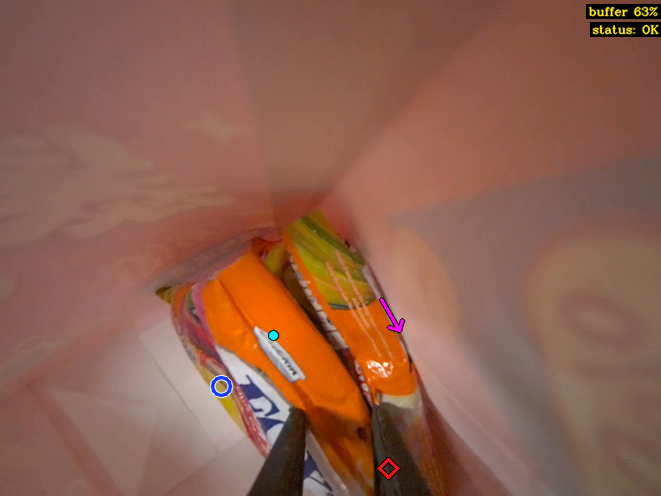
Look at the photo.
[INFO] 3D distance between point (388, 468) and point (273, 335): 5.1 centimeters
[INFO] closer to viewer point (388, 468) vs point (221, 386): Point (388, 468)
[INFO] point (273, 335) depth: 9.6 centimeters
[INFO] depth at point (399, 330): 11.7 centimeters
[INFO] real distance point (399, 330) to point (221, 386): 7.5 centimeters
